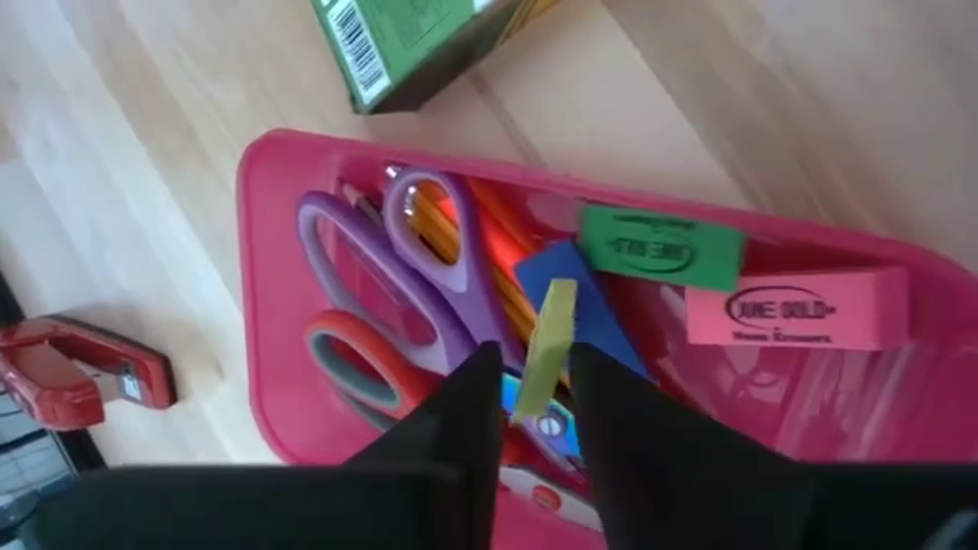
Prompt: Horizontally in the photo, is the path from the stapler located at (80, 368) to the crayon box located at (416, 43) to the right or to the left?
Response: right

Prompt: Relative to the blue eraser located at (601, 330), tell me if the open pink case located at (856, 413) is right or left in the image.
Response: right

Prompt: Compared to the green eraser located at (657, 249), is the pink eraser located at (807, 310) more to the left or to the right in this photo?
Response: right

